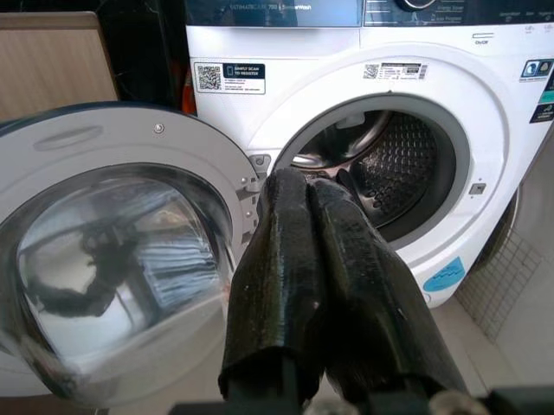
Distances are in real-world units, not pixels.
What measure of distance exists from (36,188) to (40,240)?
2.23 inches

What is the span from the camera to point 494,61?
48.2 cm

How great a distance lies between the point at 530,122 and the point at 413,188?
0.244 m

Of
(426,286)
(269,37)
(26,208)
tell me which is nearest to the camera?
(26,208)

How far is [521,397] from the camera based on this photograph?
0.060m

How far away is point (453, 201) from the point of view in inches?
25.46

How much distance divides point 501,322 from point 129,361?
2.648 feet

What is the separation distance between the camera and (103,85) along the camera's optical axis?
1.957 ft

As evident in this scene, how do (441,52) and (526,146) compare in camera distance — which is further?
(526,146)

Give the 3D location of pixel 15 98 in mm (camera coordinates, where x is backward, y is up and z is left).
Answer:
(-602, 178, 450)

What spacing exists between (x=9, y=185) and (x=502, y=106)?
63.7 centimetres

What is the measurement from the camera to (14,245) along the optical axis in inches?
14.53

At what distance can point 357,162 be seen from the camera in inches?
39.95

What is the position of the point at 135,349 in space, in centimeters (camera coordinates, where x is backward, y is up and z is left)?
(-43.1, -18.1, 17.6)

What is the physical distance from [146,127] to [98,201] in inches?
3.89

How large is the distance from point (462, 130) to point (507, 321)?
1.696 ft

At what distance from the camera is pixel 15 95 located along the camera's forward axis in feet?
1.968

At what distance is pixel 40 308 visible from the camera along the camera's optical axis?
0.378 m

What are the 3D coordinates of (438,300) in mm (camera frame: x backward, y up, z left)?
(-857, -239, -387)

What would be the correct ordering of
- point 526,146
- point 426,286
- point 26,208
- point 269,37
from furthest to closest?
point 426,286 > point 526,146 > point 269,37 > point 26,208

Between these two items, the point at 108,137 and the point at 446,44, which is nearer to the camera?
the point at 108,137

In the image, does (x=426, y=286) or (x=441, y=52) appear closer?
(x=441, y=52)

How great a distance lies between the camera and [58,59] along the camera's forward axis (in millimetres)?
566
